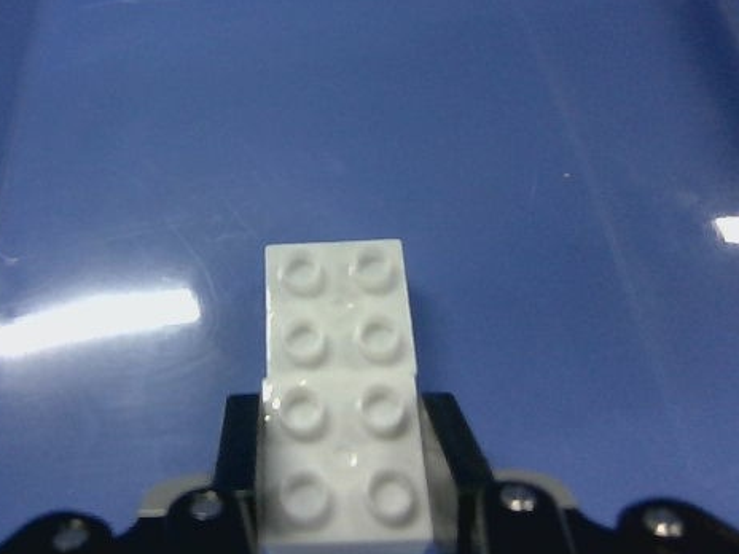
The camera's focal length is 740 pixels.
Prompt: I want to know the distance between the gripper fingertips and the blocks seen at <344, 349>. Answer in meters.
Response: 0.020

